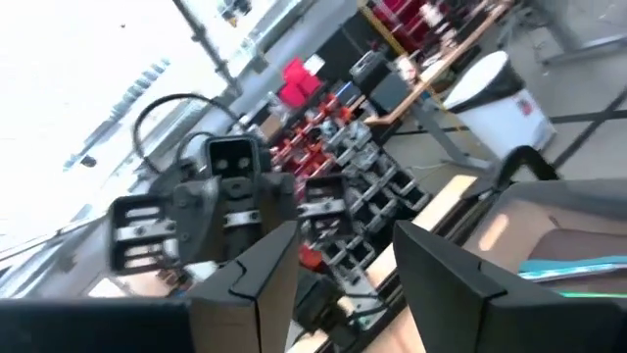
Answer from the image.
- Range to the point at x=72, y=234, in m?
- Looks like 4.180 metres.
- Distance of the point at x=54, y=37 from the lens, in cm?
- The point at x=54, y=37 sits about 257.3 centimetres away.
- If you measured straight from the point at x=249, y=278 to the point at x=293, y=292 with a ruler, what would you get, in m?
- The distance is about 0.030 metres.
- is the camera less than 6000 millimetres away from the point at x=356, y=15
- Yes
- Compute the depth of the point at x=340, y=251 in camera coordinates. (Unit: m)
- 2.185 metres from the camera.
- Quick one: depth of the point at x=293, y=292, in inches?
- About 3.6 inches.
